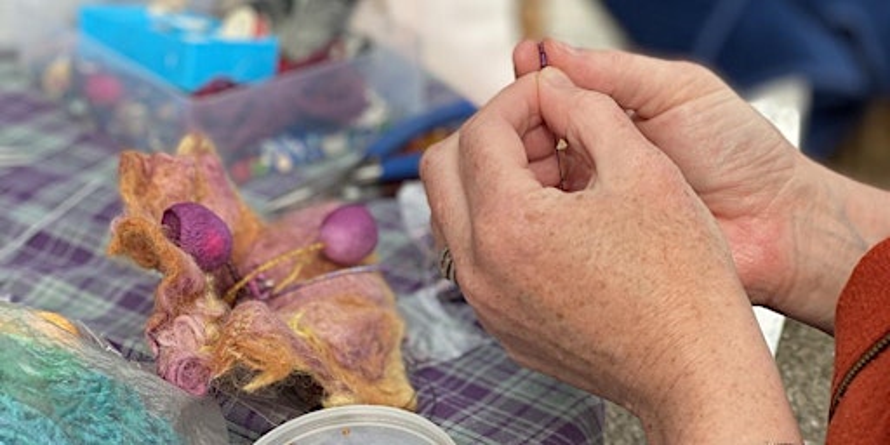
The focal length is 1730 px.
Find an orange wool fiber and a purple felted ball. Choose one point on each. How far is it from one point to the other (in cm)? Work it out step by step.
Orange wool fiber: at (258, 291), depth ≈ 64.8 cm
Purple felted ball: at (199, 233), depth ≈ 61.2 cm
Offset in the image plane ≈ 2.8 cm
Depth offset = 64.8 − 61.2 = 3.6 cm
Total distance = √(offset in the image plane² + depth offset²) = √(2.8² + 3.6²) = 4.6 cm
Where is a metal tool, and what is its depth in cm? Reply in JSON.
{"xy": [374, 159], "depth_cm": 81.1}
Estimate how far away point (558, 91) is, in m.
0.625
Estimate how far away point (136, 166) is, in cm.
63.3
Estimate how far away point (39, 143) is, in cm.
84.2
